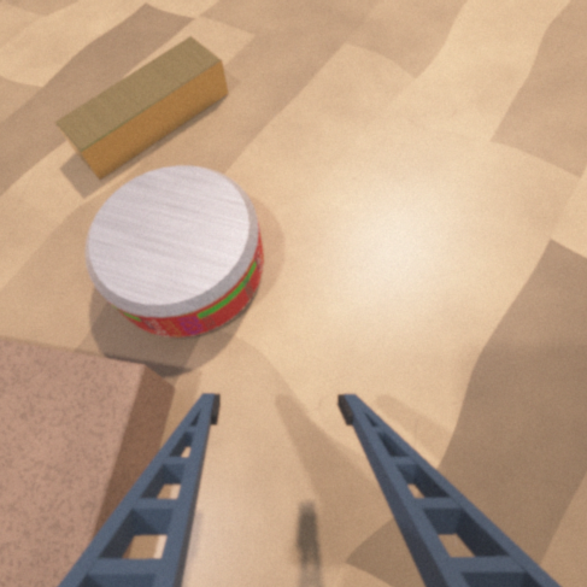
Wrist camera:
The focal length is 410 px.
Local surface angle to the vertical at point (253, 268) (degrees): 1
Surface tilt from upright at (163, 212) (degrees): 90
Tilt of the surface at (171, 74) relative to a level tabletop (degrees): 0
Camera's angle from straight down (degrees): 26
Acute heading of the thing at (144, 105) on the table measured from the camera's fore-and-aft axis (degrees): 52
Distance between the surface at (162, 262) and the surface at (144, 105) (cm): 12
